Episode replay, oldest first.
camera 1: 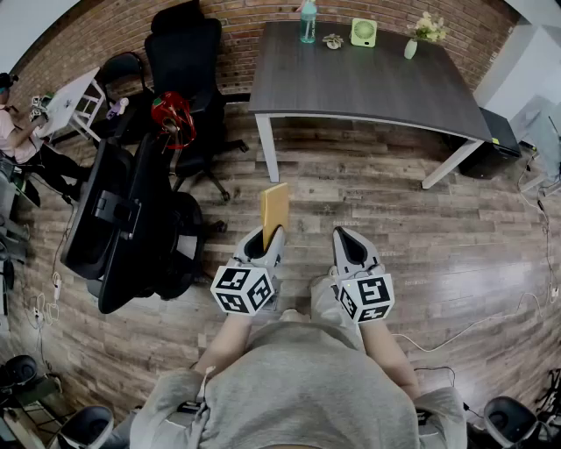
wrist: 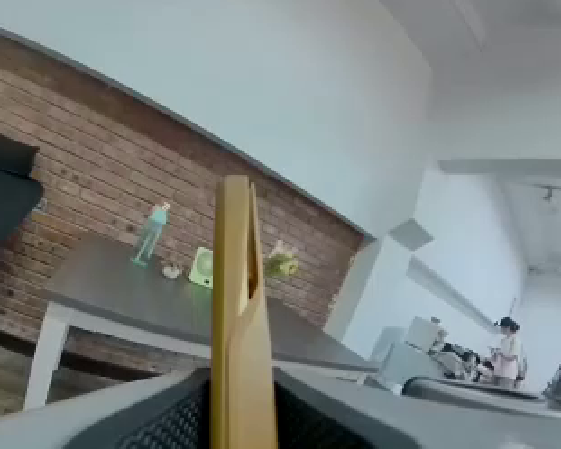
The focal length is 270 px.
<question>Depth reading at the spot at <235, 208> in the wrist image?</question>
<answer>121 millimeters</answer>
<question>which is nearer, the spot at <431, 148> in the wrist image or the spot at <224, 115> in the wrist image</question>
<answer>The spot at <224, 115> in the wrist image</answer>
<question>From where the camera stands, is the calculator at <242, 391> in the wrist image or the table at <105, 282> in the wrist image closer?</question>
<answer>The calculator</answer>
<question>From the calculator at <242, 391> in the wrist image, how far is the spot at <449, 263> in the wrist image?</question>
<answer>3286 millimeters</answer>
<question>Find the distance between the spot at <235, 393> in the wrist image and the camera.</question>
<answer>85 millimeters</answer>
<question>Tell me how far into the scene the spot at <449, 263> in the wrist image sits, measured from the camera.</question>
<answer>2762 millimeters</answer>
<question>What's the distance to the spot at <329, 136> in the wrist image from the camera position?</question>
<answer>1638 millimeters</answer>
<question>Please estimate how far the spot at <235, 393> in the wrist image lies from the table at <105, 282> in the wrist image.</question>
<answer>724 millimeters</answer>
